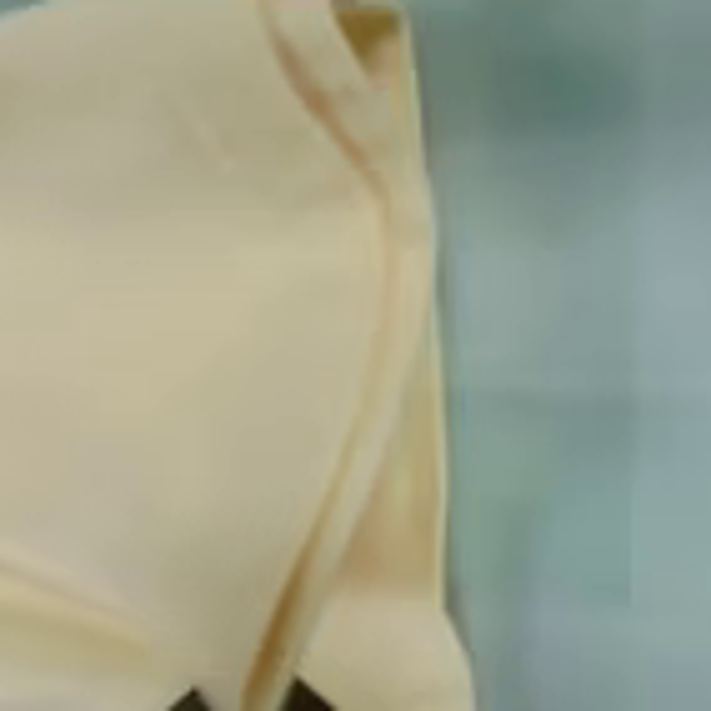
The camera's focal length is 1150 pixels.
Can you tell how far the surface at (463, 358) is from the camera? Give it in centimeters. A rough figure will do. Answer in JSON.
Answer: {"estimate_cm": 20}
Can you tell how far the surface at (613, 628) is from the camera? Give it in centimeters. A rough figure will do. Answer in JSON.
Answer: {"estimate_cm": 21}
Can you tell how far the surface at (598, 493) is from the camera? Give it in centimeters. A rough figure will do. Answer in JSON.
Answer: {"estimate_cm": 20}
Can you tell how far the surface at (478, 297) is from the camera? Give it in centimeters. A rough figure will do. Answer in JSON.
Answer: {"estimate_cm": 20}
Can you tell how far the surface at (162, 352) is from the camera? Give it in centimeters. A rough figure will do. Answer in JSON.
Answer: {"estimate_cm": 22}
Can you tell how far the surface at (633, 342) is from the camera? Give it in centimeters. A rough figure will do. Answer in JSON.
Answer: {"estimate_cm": 19}
